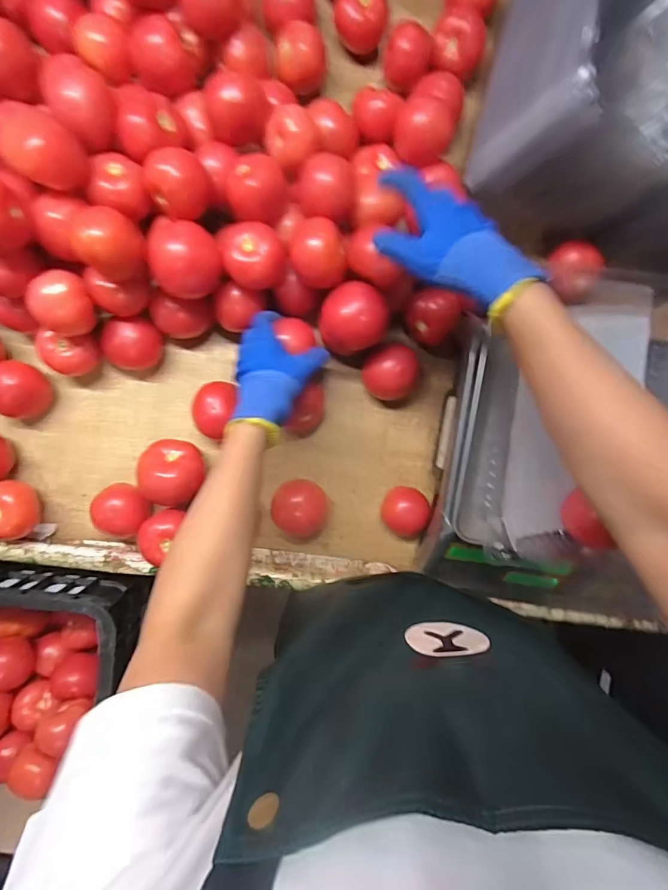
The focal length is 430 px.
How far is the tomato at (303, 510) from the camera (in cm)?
53.4
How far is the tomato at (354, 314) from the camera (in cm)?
48.2
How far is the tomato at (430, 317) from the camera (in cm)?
52.2
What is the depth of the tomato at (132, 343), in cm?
51.3
